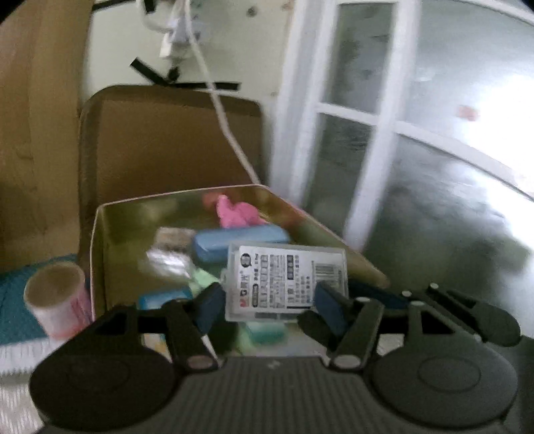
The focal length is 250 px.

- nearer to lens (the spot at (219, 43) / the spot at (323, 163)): spot at (219, 43)
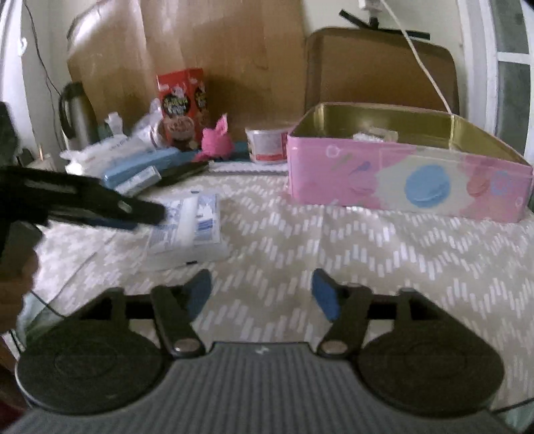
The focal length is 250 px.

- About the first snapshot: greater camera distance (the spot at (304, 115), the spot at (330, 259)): spot at (304, 115)
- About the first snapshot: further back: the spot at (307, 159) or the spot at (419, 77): spot at (307, 159)
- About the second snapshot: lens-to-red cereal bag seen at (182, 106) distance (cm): 48
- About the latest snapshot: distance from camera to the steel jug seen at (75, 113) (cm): 51
